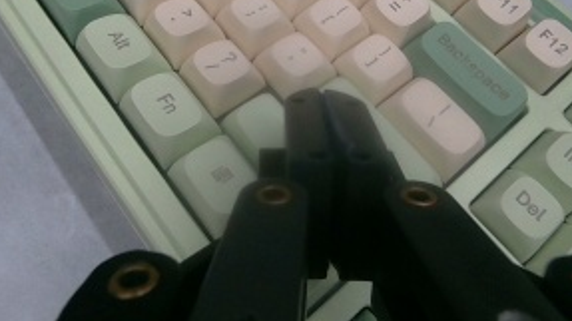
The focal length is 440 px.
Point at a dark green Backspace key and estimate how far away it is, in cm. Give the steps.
Pixel: (467, 76)
Edge pixels: (424, 31), (512, 124)
Size in the image = sqrt((512 - 424)^2 + (124 - 31)^2) = 128 px
True size ≈ 3.6 cm
Distance from the camera = focal length * true size / size in the image = 440 * 3.6 / 128 = 12.4 cm
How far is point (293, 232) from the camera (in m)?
0.06
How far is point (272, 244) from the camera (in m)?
0.06
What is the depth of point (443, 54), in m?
0.12
